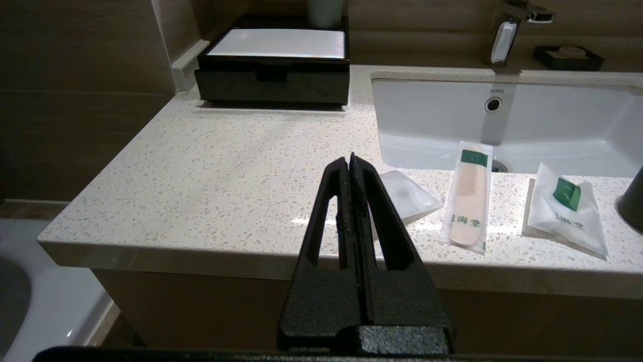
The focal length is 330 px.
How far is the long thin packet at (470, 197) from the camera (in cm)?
31.4
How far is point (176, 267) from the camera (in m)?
0.29
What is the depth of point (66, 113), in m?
0.56
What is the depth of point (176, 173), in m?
0.36
